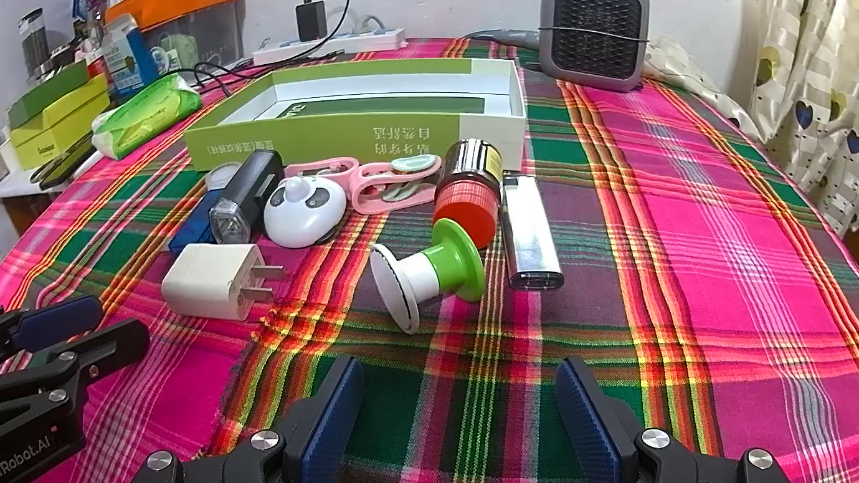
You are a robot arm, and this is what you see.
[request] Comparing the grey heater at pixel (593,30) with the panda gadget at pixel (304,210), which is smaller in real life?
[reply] the panda gadget
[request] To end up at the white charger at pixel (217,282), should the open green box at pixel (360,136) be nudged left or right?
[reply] left
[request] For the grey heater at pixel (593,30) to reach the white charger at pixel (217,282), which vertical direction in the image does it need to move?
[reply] down
